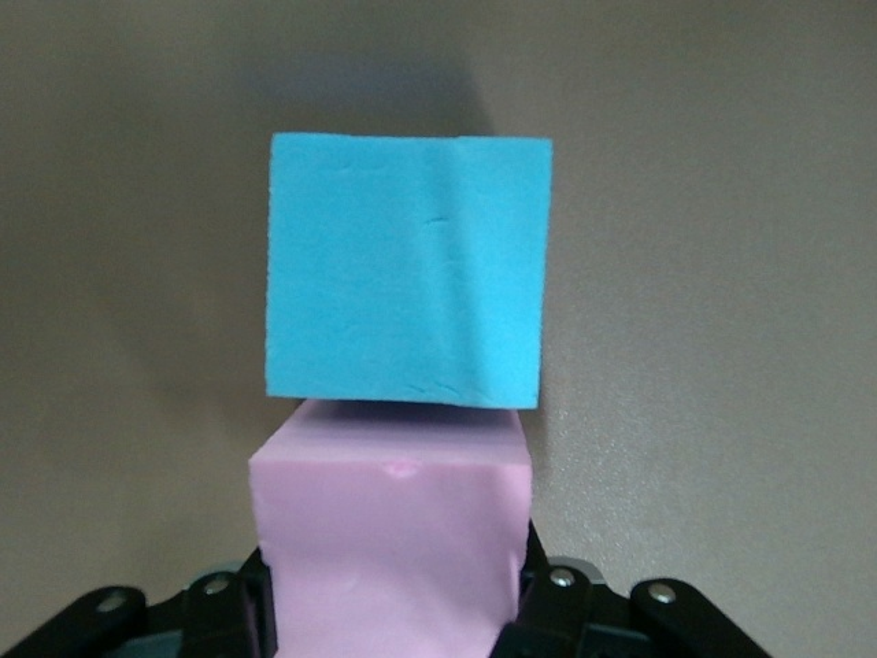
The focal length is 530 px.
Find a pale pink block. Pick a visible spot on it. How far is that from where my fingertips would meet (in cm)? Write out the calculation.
Where the fingertips would meet: pixel (407, 524), depth ≈ 16.4 cm
Pale pink block: pixel (391, 507), depth ≈ 11.1 cm
Forward = object depth - fingertip depth = 11.1 - 16.4 = -5.3 cm
Right of the fingertips ≈ 0.0 cm
Down from the fingertips ≈ -2.3 cm
Straight-line distance = √(forward² + right² + down²) = √((-5.3)² + 0.0² + (-2.3)²) = 5.8 cm
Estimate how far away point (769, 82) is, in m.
0.162
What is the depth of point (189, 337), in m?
0.177
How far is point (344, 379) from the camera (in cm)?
11.2
